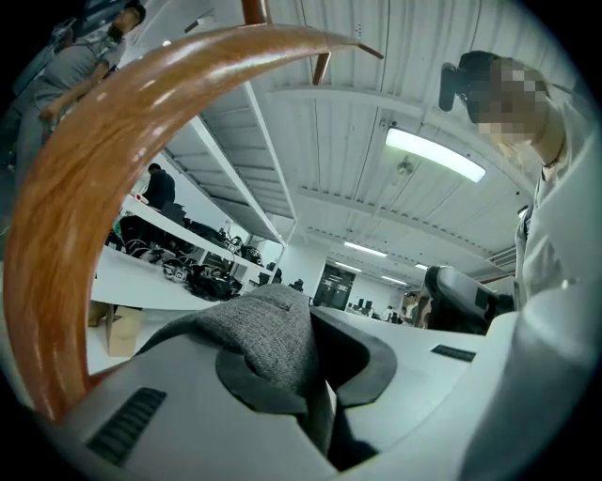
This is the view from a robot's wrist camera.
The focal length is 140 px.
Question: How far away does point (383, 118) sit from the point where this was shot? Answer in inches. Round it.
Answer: 47

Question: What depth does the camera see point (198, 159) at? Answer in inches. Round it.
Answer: 27

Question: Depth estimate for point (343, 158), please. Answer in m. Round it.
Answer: 1.95

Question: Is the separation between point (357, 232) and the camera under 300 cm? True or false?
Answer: False.

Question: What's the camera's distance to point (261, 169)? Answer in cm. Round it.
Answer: 125

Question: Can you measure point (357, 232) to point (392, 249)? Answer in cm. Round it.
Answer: 133

